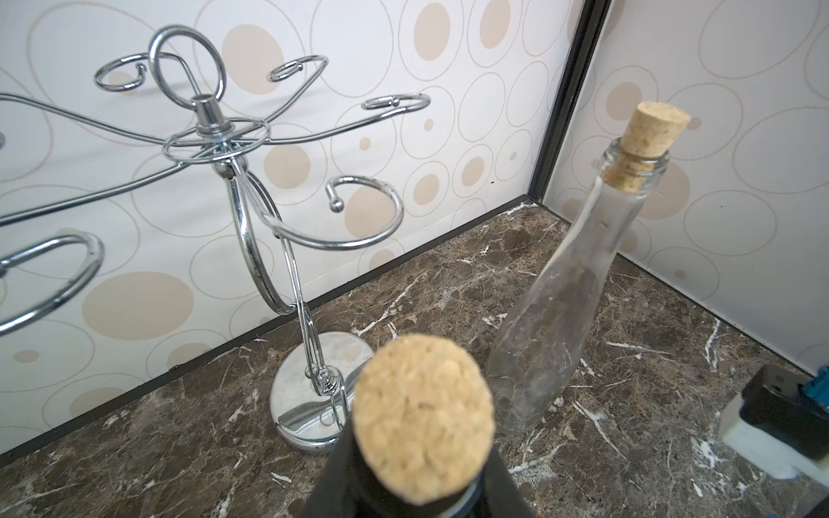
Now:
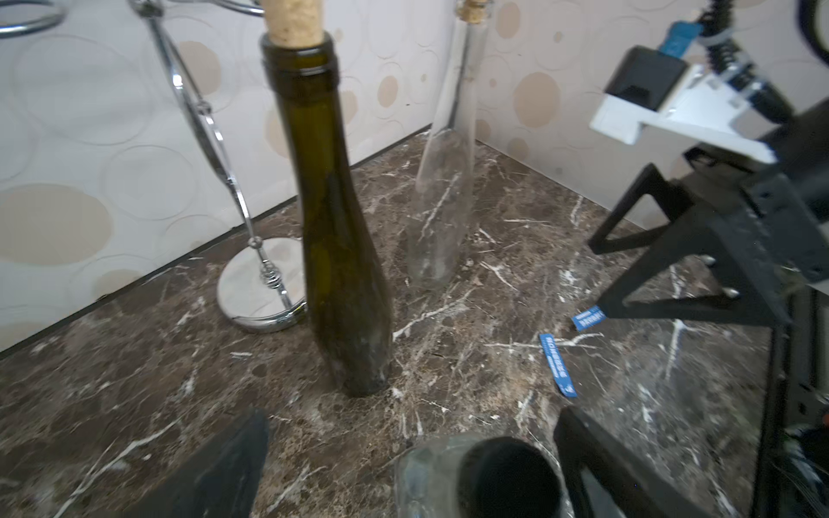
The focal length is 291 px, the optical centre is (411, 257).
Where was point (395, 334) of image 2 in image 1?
hidden
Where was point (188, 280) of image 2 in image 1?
[248, 366]
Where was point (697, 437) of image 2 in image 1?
out of view
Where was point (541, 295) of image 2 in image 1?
[664, 476]
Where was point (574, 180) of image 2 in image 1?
[703, 289]
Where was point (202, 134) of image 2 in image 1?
[266, 288]
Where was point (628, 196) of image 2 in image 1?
moved
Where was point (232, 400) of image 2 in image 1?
out of view
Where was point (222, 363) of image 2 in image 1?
[260, 485]
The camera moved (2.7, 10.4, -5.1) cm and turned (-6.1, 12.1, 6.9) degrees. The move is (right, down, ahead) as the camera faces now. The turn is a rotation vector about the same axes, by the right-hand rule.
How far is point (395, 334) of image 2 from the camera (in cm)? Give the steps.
Same point in image 1: hidden, so can't triangulate
Depth ≈ 39.4 cm
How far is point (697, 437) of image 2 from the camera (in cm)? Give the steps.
Same point in image 1: out of view, so can't triangulate
Depth ≈ 34.0 cm
